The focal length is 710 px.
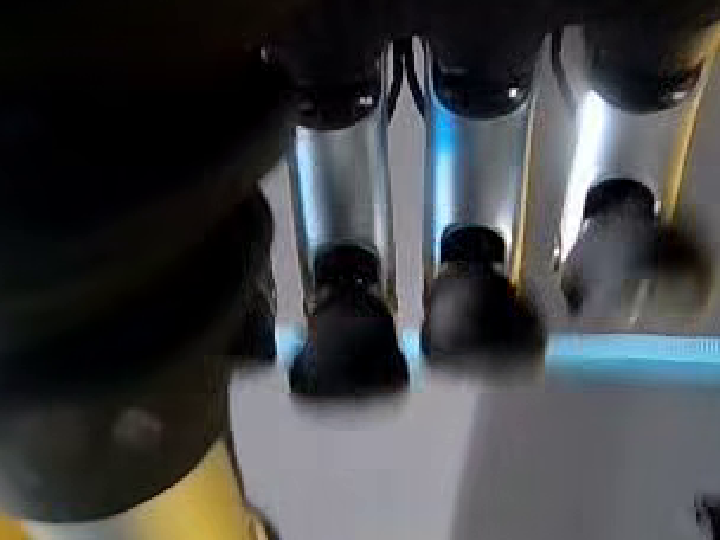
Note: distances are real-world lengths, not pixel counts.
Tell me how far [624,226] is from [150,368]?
7.7 cm

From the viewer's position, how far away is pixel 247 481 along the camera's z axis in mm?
973

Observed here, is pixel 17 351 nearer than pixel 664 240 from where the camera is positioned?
Yes

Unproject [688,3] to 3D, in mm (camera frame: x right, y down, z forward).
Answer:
(31, -25, 70)

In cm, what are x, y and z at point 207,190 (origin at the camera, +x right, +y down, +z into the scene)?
(-1.1, -0.6, 5.6)

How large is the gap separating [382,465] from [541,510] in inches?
8.28

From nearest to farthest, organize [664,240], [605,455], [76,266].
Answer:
[76,266]
[664,240]
[605,455]

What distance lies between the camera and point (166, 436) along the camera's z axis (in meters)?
0.067

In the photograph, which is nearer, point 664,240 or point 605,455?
point 664,240

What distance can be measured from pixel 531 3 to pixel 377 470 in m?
0.882

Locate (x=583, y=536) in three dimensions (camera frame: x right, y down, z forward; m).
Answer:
(0.261, 0.310, 0.790)

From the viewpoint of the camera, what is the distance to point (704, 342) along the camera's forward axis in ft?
2.628

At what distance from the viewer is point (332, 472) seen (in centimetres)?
92.9

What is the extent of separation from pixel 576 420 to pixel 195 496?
2.680ft

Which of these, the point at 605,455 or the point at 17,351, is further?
the point at 605,455

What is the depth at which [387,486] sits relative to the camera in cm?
89.5

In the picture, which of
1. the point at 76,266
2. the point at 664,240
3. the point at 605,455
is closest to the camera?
the point at 76,266

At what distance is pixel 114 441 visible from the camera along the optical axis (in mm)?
65

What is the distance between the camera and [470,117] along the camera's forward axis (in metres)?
0.123

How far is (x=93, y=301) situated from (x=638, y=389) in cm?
84.2

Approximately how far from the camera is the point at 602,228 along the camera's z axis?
112 millimetres

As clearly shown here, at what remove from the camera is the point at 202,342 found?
2.53 inches
